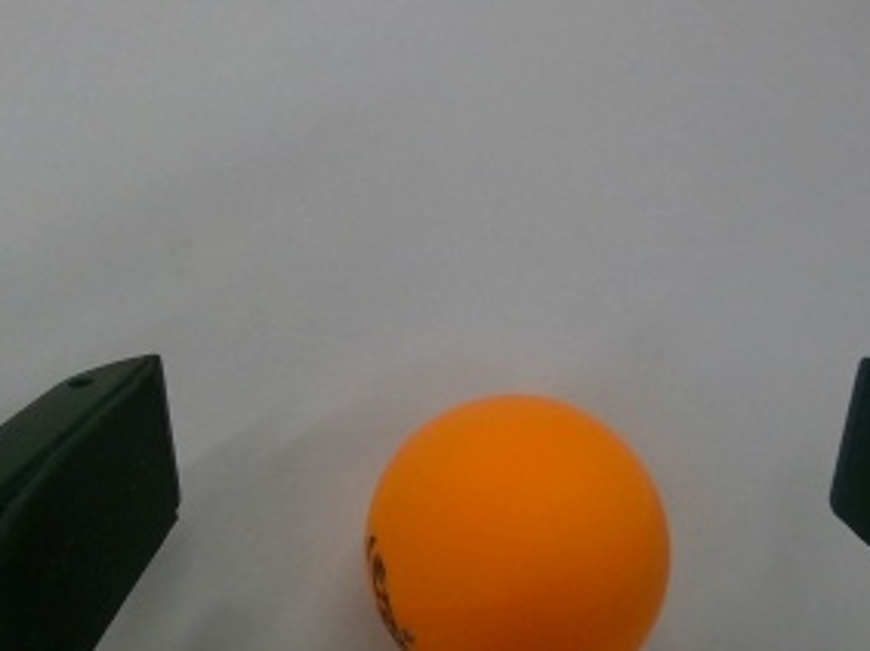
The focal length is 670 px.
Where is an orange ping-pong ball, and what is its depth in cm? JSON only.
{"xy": [516, 550], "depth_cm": 7.7}
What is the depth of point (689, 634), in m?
0.108
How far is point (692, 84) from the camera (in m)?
0.173
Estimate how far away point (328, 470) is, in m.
0.113
